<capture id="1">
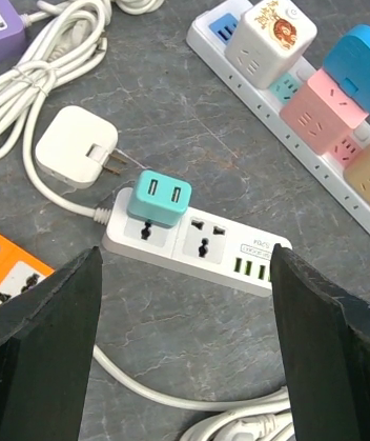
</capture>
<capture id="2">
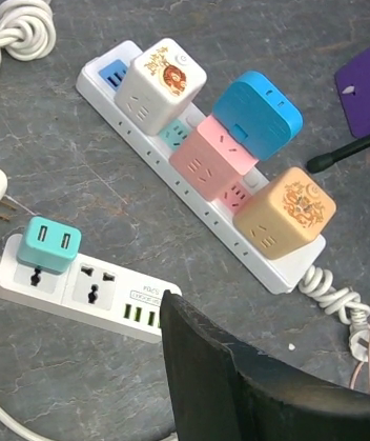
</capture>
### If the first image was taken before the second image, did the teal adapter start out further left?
no

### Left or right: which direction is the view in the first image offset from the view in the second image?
left

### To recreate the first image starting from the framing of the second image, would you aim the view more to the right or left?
left

